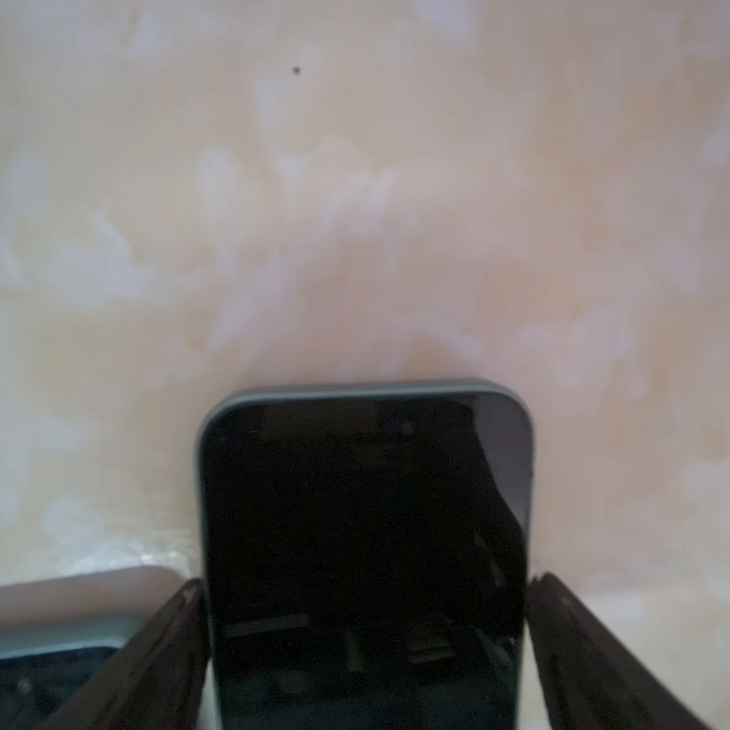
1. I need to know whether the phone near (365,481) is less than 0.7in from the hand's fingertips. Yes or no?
no
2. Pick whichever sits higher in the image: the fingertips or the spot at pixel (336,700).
the fingertips
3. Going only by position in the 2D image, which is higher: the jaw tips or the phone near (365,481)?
the phone near (365,481)
